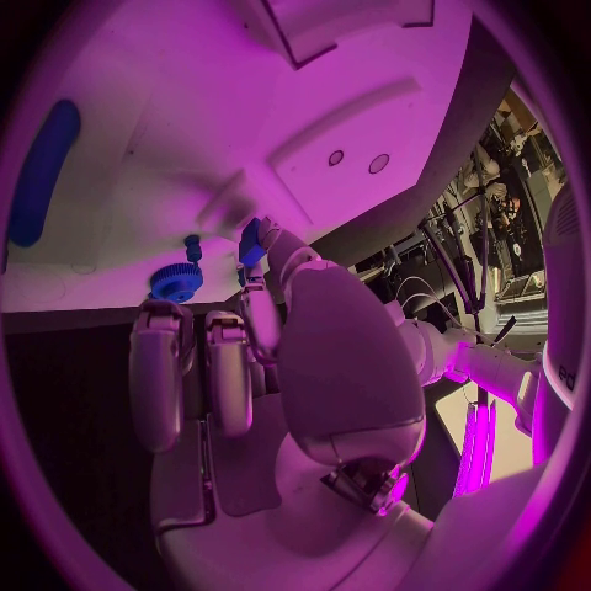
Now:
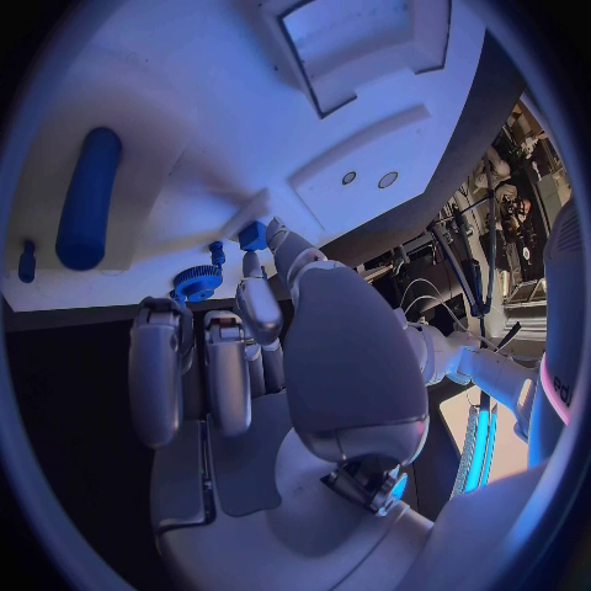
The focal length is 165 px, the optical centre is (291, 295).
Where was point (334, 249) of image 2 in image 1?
[324, 246]
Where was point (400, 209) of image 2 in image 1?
[392, 203]
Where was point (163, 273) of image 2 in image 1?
[138, 273]
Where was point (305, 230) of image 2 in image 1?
[291, 222]
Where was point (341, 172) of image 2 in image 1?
[327, 151]
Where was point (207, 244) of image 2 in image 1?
[182, 238]
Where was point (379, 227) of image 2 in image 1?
[370, 223]
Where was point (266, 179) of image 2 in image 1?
[242, 157]
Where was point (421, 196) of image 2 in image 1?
[413, 188]
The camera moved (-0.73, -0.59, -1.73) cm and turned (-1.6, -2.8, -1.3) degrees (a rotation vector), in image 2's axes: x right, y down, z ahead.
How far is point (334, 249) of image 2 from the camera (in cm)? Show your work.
Match in image 1: (324, 246)
Lens distortion: too large to triangulate
Depth ≈ 30.5 cm
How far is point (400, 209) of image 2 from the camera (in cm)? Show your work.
Match in image 1: (392, 203)
Lens distortion: too large to triangulate
Depth ≈ 23.7 cm
